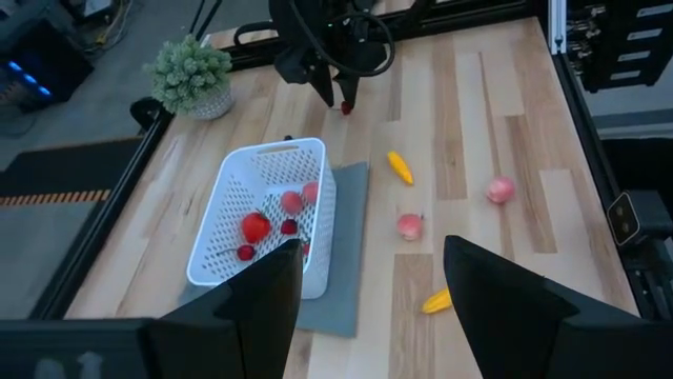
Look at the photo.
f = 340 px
Relative to the hand, does the strawberry at [256, 224] fall on the left or right?
Options: right | left
-> left
Which side of the fingers is the tiny red fruit at [246, 251] on, and how far over?
Options: left: 13 cm | right: 13 cm
-> left: 13 cm
What's the along-axis gap between the gripper tips and the strawberry at [256, 224]?
Options: 32 cm | 17 cm | 111 cm | 59 cm
-> 32 cm
How far in the gripper's pointing direction does the tiny red fruit at [246, 251] lie beyond the fingertips?
Options: 30 cm | 19 cm
-> 30 cm
